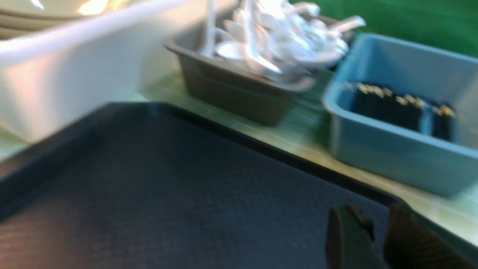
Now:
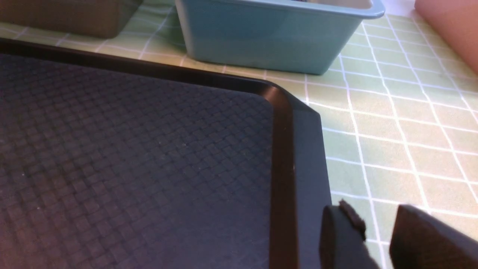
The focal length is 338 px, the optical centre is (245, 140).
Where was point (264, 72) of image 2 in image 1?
[397, 185]
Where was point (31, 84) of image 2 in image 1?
[213, 157]
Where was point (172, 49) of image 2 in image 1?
[319, 146]
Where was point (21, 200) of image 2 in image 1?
[195, 249]
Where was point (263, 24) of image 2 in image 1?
[404, 149]
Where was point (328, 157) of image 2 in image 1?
out of view
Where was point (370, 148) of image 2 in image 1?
out of view
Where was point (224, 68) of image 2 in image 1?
[361, 172]
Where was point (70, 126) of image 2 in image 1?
[234, 199]
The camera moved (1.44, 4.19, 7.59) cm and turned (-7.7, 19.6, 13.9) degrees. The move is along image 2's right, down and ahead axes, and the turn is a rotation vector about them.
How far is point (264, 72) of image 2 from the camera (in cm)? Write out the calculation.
In image 1: (397, 185)
Lens distortion: small
With the camera's turn undone = (397, 185) rotated by (7.7, -19.6, -13.9) degrees = (273, 116)
Disparity in y = 116 - 72 = 44 px
Pixels from centre = 116 - 140 = -24 px
Depth = (focal length * move down - pixels from centre * move ahead) / disparity = (338 * 4.19 - (-24) * 7.59) / 44 = (1416.22 - (-182.16)) / 44 = 1598.38 / 44 = 36.3 cm
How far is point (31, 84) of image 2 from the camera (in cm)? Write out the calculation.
In image 1: (213, 157)
Lens distortion: small
With the camera's turn undone = (213, 157) rotated by (7.7, -19.6, -13.9) degrees = (88, 134)
Disparity in x = 88 - 31 = 57 px
Pixels from centre = 88 - 245 = -157 px
Depth = (focal length * move right - pixels from centre * move ahead) / disparity = (338 * 1.44 - (-157) * 7.59) / 57 = (486.72 - (-1191.63)) / 57 = 1678.35 / 57 = 29.4 cm
